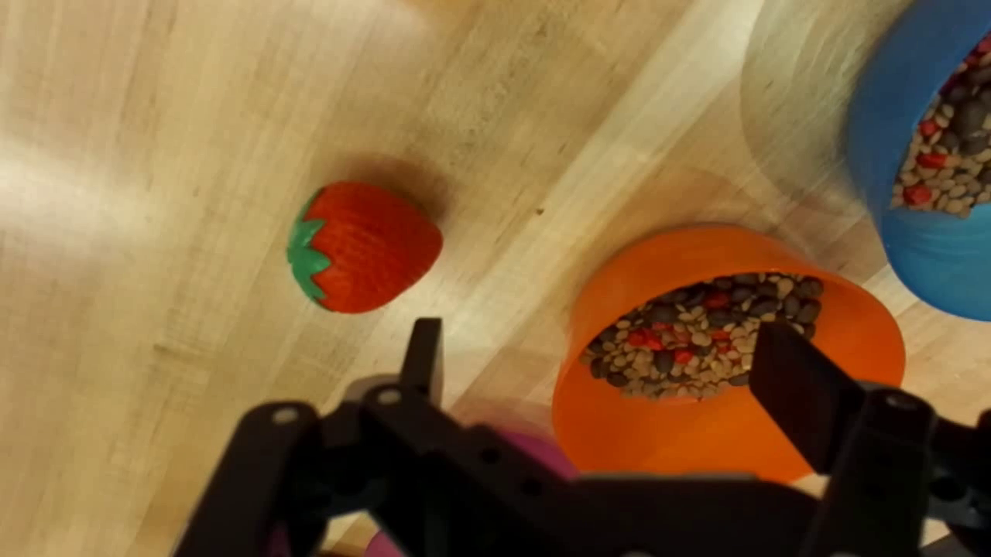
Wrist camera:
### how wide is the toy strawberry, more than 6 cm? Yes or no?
No

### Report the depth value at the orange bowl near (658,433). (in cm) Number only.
26.0

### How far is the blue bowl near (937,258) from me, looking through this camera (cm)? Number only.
19.3

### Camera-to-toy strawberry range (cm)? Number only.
17.8

